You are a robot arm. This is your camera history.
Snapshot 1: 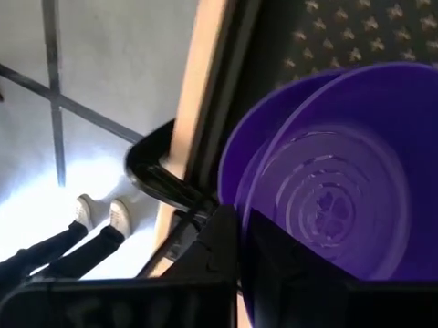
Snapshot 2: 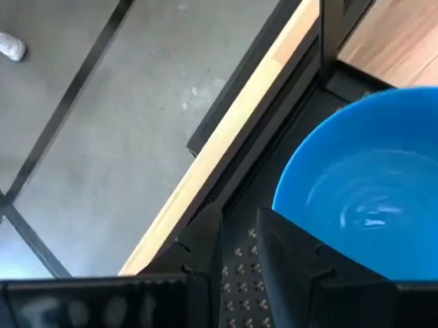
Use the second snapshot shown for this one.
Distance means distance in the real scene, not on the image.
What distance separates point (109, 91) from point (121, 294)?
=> 141.0 centimeters
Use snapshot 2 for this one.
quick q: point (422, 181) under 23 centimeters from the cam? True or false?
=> true
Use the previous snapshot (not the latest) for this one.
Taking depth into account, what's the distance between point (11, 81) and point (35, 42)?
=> 35.6 centimeters
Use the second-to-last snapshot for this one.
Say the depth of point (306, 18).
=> 16.1 centimeters
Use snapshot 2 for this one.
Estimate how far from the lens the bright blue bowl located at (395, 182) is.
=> 15.5 centimeters
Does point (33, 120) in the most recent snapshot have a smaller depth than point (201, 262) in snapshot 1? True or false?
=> false
